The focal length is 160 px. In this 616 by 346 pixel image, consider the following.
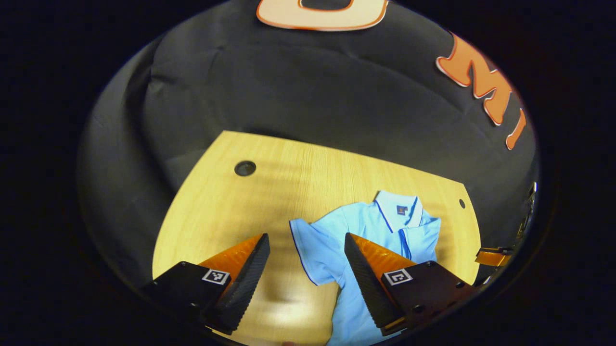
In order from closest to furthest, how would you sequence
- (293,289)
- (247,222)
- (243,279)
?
(243,279), (293,289), (247,222)

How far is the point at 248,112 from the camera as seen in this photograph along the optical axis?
0.389 m

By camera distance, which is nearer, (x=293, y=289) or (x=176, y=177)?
(x=293, y=289)

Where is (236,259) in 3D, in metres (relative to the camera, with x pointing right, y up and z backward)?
(-0.054, -0.072, -0.091)

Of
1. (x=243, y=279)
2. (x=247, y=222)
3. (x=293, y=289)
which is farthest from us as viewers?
(x=247, y=222)

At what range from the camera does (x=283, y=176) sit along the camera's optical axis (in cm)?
37.1

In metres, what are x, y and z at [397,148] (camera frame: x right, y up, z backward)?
(0.280, 0.097, -0.417)

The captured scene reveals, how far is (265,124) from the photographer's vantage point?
42.5cm

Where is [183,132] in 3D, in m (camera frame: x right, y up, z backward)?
(-0.407, 0.162, -0.361)

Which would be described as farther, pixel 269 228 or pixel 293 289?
pixel 269 228

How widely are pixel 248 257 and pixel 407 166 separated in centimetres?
56.4

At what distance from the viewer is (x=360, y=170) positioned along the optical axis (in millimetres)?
421

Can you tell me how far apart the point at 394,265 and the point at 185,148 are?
0.613 m

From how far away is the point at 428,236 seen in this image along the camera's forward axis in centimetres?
27.7

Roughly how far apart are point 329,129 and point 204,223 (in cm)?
40.8

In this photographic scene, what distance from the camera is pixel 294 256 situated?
0.246m

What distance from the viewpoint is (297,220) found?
0.286 m

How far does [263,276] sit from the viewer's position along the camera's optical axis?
0.210m

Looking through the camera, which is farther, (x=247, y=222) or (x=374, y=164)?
(x=374, y=164)

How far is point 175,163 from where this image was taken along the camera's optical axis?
0.400m

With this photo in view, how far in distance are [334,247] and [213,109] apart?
53.7 centimetres

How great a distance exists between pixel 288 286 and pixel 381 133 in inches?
18.33

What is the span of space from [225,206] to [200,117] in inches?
13.44
